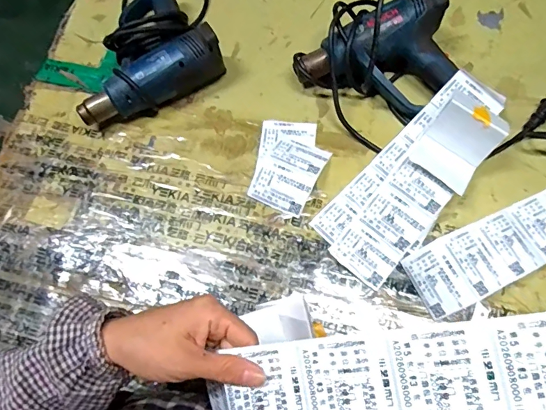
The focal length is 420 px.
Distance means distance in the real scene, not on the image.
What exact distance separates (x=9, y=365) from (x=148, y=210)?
318 mm

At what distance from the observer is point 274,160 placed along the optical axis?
0.589 metres

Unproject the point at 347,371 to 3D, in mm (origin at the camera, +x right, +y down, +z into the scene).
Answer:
(51, 114, 284)

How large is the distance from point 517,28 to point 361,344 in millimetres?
654

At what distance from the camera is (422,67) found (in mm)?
635

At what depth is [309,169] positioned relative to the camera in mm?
587

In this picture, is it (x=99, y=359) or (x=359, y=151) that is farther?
(x=359, y=151)

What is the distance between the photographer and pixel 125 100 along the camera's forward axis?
24.72 inches

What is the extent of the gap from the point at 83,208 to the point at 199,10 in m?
0.415

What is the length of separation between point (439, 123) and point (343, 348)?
0.386 m

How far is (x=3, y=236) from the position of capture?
24.44 inches

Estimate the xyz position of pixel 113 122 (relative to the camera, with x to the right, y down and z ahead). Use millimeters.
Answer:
(-258, -134, 678)

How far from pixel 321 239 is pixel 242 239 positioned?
0.109 meters

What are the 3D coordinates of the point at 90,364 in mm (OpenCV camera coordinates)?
(-130, 114, 298)

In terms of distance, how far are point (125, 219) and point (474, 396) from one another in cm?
49.7

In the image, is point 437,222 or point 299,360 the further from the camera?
point 437,222

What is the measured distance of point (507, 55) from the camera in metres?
0.671

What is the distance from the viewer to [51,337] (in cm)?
29.9

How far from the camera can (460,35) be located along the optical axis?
2.253 feet

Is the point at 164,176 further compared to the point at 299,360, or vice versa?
the point at 164,176

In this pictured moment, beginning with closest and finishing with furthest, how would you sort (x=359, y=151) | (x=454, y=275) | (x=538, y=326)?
(x=538, y=326)
(x=454, y=275)
(x=359, y=151)

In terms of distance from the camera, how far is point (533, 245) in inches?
21.28

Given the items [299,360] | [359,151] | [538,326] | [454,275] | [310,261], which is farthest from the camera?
[359,151]
